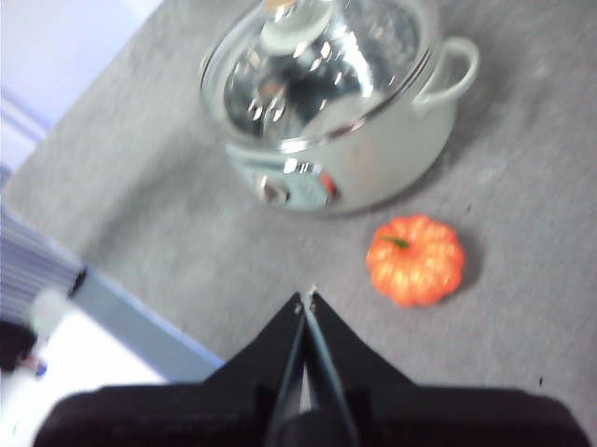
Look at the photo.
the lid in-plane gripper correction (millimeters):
left by 4; up by 60
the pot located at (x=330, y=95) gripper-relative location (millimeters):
right by 33; up by 29; forward by 445
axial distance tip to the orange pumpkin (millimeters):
205
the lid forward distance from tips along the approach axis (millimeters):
428
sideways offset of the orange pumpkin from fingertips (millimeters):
right by 93
